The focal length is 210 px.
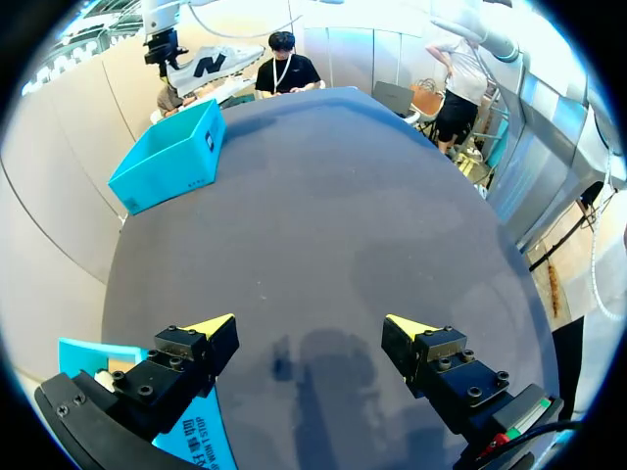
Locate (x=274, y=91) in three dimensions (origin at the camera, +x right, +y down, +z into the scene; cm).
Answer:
(-30.4, -123.0, 138.4)

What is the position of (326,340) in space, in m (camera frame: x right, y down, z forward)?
(0.021, 0.136, 0.257)

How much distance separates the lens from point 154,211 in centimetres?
44.2

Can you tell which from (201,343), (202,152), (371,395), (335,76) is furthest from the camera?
(335,76)

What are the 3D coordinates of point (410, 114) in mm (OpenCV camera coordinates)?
(821, -1036, 1338)

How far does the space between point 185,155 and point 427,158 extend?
60.9 cm

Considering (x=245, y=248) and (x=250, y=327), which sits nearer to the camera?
(x=250, y=327)

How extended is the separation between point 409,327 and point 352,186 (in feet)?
1.207

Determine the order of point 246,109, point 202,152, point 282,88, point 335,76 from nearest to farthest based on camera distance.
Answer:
point 202,152 → point 246,109 → point 282,88 → point 335,76

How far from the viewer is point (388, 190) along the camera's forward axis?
40.5 centimetres

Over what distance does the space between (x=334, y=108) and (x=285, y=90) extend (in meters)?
1.056

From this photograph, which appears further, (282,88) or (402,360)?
(282,88)

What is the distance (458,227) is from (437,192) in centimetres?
10.0

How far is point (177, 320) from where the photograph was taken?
0.913 feet

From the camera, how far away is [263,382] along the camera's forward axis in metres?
0.226

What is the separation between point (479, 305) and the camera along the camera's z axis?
0.818 feet

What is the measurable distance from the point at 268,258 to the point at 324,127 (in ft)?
1.545

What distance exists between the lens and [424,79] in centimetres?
128.2

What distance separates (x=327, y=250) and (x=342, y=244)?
27 millimetres

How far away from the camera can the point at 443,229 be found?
1.116 feet

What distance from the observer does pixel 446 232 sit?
33.6cm

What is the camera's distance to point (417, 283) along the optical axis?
289 millimetres

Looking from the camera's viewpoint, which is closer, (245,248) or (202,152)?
(245,248)
